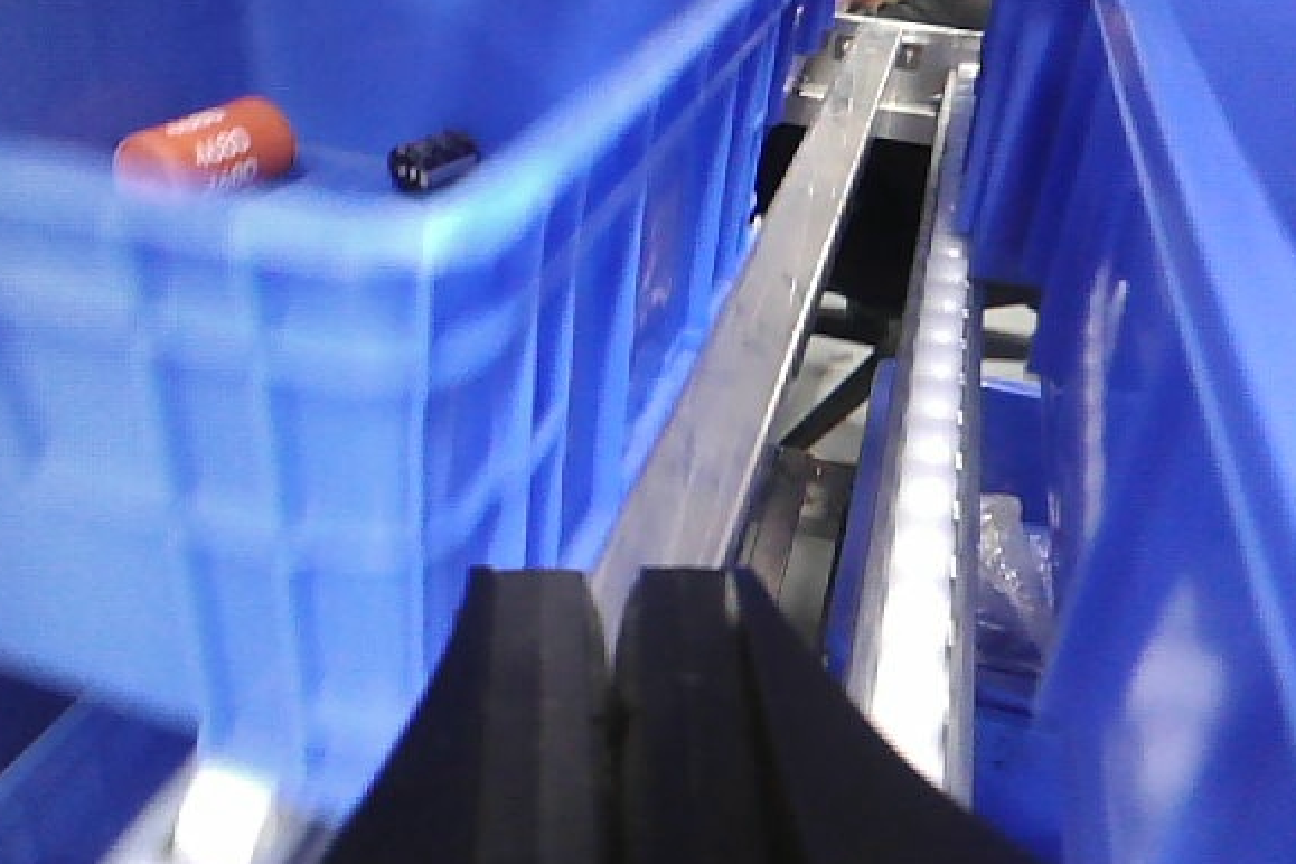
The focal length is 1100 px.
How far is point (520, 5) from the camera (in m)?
0.56
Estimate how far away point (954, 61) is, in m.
0.98
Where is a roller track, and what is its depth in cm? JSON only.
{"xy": [925, 498], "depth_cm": 41.5}
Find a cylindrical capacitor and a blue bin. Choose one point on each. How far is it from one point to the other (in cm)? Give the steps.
Cylindrical capacitor: at (433, 157), depth ≈ 58.3 cm
Blue bin: at (567, 294), depth ≈ 26.0 cm
Difference in the image plane ≈ 12.2 cm
Depth difference = 58.3 - 26.0 = 32.3 cm
Straight-line distance = sqrt(difference in the image plane^2 + depth difference^2) = sqrt(12.2^2 + 32.3^2) = 34.5 cm
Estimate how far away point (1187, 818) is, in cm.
18.3
